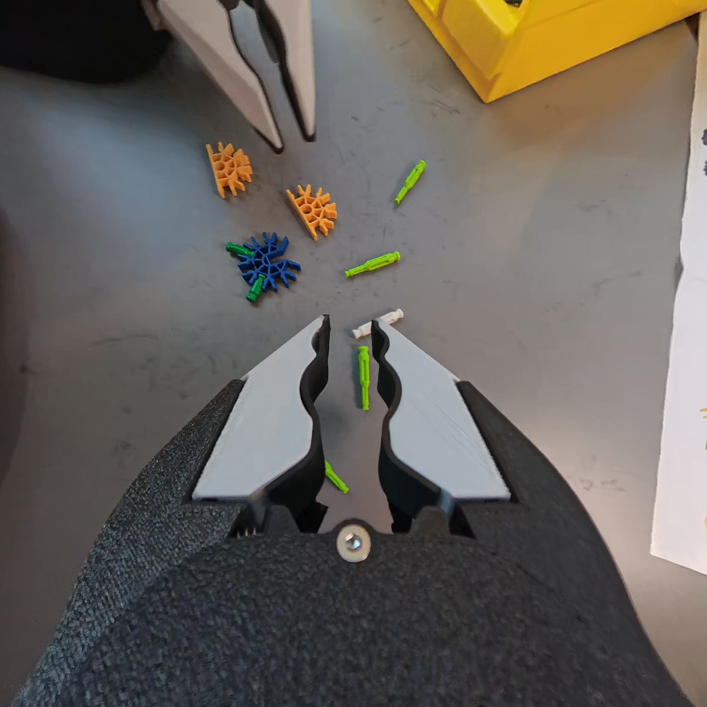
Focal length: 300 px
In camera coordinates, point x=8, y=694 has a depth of 13 centimetres.
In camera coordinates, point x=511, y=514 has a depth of 6 centimetres.
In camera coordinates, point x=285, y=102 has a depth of 21 centimetres.
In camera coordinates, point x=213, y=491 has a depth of 6 centimetres.
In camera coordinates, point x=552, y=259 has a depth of 20 centimetres.
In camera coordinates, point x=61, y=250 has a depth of 18 centimetres.
